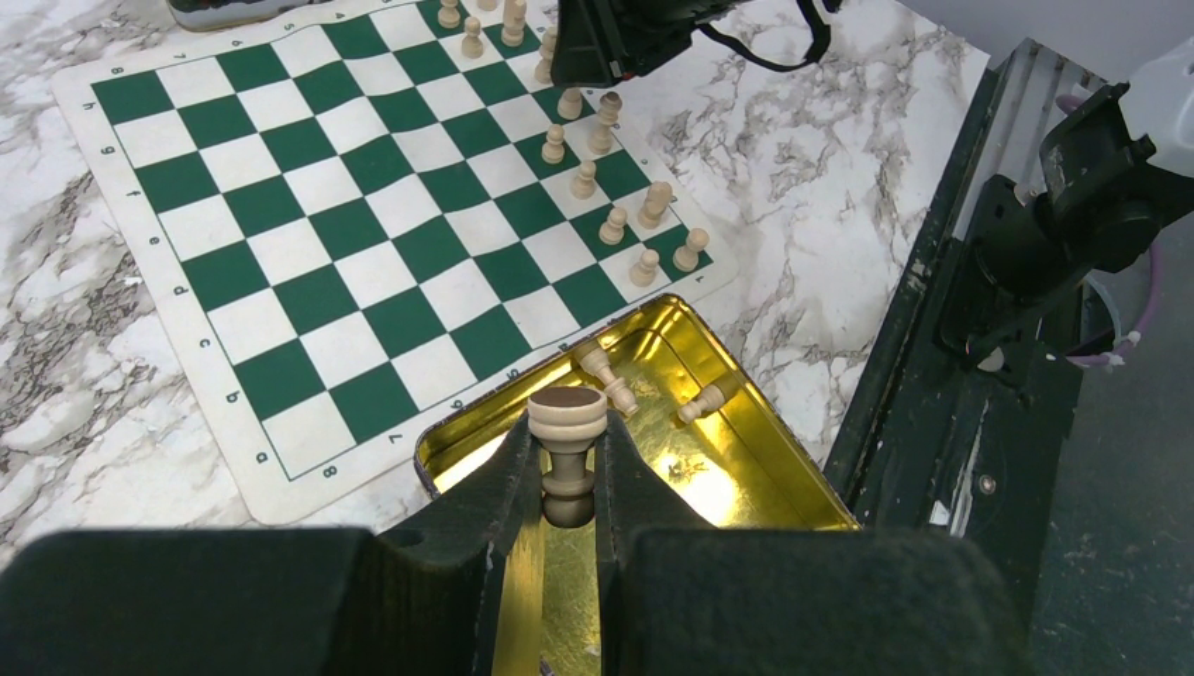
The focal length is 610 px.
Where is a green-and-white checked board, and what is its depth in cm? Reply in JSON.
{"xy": [375, 259], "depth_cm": 37.5}
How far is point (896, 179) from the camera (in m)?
0.51
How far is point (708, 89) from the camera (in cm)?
50.2
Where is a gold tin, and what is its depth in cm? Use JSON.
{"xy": [731, 461], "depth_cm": 36.4}
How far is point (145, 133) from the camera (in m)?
0.38
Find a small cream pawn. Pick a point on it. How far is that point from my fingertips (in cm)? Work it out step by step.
Where the fingertips would meet: pixel (573, 422), depth ≈ 14.9 cm
Small cream pawn: pixel (686, 259), depth ≈ 41.4 cm
Forward = object depth - fingertip depth = 41.4 - 14.9 = 26.5 cm
Right of the fingertips ≈ 6.4 cm
Down from the fingertips ≈ -7.7 cm
Straight-line distance = √(forward² + right² + down²) = √(26.5² + 6.4² + (-7.7)²) = 28.3 cm
